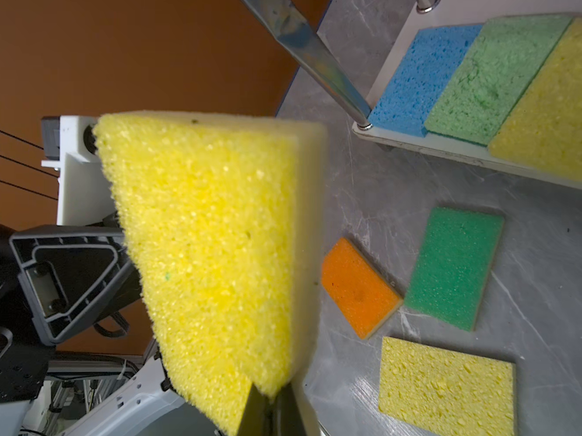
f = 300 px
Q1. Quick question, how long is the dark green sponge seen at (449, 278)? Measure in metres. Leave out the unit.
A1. 0.115

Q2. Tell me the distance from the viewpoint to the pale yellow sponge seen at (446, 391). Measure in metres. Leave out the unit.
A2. 0.294

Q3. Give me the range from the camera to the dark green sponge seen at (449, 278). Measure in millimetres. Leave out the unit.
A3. 318

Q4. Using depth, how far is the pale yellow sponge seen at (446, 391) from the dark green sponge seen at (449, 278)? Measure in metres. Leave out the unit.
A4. 0.106

